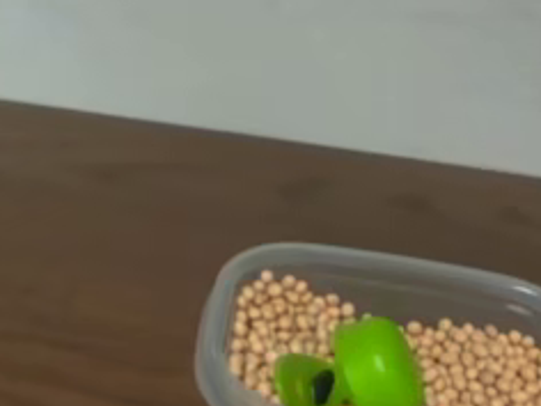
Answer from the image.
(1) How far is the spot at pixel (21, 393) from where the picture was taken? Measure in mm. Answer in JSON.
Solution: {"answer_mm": 326}
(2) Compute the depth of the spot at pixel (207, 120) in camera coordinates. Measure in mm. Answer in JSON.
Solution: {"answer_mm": 610}
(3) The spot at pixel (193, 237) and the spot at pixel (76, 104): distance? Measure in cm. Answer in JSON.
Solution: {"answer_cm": 21.2}
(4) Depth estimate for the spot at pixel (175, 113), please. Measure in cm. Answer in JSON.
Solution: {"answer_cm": 60.8}
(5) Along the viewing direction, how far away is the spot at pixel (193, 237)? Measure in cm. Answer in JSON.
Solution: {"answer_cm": 46.2}
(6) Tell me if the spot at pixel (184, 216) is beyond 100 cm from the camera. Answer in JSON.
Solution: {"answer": false}
